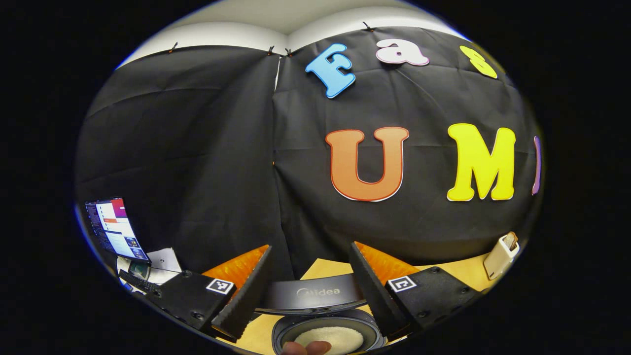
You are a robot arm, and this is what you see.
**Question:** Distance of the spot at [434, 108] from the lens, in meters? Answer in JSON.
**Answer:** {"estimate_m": 0.350}

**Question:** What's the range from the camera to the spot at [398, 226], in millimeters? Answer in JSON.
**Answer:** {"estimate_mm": 481}

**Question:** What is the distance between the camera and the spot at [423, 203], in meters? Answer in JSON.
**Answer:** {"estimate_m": 0.427}

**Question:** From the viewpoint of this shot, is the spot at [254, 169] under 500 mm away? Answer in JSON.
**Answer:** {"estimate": false}

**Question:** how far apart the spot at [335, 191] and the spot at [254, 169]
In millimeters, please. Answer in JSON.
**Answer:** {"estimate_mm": 388}

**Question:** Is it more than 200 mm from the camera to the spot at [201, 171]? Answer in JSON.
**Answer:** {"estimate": true}

